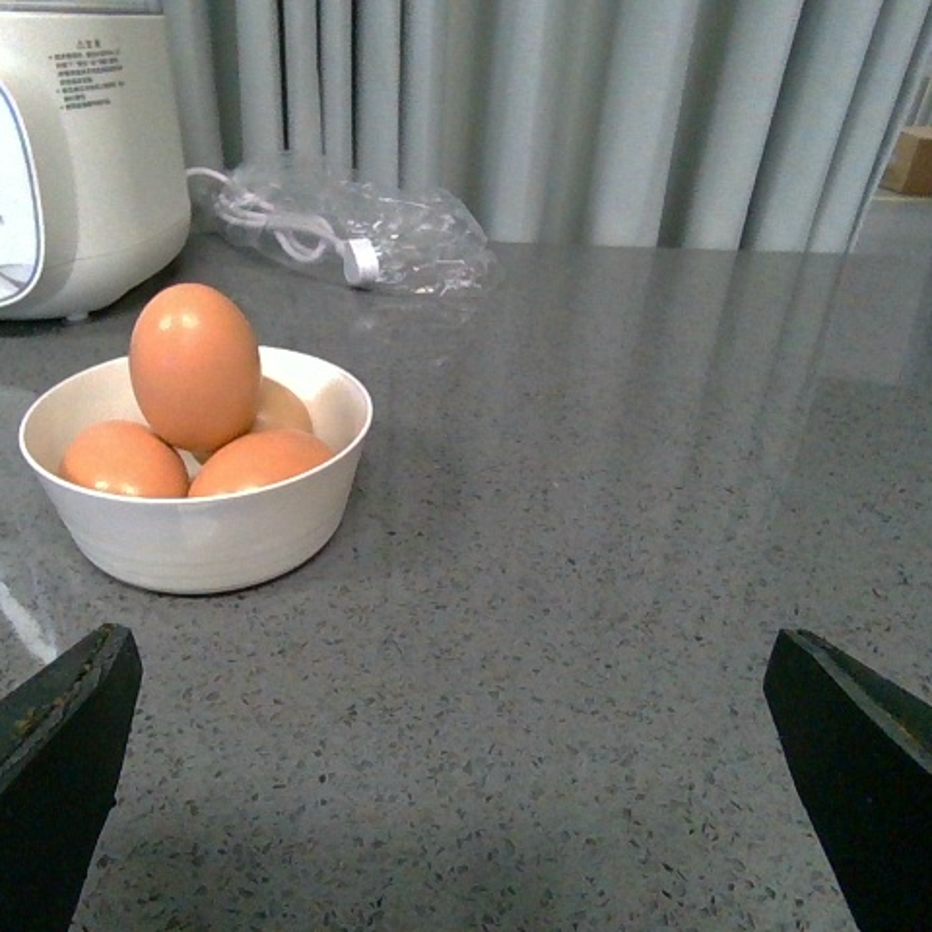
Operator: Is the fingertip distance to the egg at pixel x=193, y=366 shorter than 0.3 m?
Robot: yes
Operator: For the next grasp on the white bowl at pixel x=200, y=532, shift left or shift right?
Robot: For the white bowl at pixel x=200, y=532, it's left.
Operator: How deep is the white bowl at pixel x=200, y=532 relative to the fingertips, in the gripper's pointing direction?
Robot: Roughly 0.113 m ahead of the tips.
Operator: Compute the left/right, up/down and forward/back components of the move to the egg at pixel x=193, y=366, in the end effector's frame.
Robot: It's 0.066 m left, 0.022 m down and 0.151 m forward.
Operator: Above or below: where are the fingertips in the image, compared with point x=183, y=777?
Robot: In the image, the fingertips are above point x=183, y=777.
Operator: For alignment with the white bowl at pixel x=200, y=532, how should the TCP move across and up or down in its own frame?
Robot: It's 0.060 m left and 0.059 m down.
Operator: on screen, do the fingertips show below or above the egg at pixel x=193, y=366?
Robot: The fingertips appear below the egg at pixel x=193, y=366 in the image.
